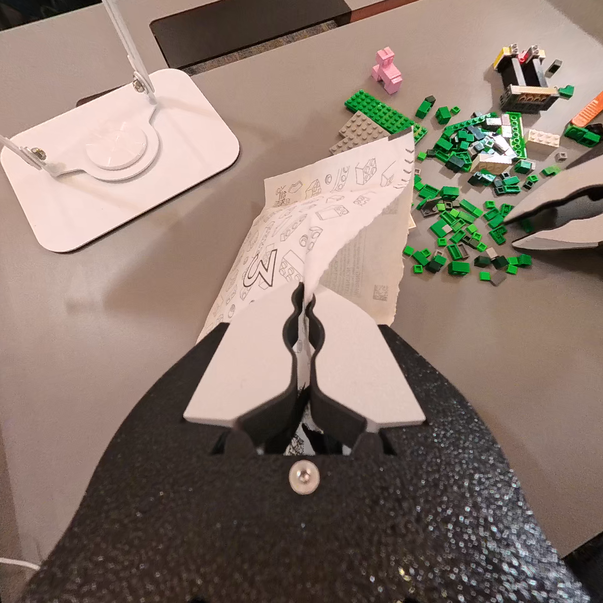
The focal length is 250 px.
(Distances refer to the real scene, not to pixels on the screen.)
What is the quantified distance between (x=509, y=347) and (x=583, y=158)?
0.562 feet

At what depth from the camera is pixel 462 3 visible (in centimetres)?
34.5

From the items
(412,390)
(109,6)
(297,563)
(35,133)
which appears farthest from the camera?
(35,133)

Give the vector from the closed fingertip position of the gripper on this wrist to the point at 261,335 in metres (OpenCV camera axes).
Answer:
(-0.015, 0.021, -0.054)

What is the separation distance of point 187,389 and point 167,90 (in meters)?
0.380

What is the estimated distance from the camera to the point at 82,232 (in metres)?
0.253

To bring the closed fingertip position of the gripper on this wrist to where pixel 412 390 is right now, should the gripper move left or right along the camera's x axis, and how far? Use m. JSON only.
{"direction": "right", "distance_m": 0.031}

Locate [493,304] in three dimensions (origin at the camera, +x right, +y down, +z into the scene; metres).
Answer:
(0.182, 0.003, 0.239)

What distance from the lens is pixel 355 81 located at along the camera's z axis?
31.0 centimetres

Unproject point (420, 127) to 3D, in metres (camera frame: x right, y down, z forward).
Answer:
(0.134, -0.197, 0.287)

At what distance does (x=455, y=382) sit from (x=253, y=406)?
218 millimetres

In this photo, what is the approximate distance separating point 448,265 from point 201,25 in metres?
0.436

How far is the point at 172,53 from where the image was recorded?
320 millimetres

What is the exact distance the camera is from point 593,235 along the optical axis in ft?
0.687

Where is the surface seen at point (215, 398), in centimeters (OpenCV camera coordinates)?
(-2.3, 2.6, 6.9)

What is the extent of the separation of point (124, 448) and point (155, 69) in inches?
17.11

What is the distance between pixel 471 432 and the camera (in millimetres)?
61

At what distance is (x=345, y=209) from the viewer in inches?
5.31

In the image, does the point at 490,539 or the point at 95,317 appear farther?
the point at 95,317

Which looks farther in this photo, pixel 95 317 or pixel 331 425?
pixel 95 317

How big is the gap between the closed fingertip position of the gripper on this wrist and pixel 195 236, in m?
0.166

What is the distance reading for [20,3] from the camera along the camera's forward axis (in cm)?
114.6

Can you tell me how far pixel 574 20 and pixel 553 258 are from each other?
0.361 m

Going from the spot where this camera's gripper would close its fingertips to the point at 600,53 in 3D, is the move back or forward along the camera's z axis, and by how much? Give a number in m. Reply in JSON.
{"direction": "forward", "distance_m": 0.178}

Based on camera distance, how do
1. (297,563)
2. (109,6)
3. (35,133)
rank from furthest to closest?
(35,133) → (109,6) → (297,563)

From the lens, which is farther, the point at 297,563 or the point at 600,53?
the point at 600,53

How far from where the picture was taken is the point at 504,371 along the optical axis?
0.733ft
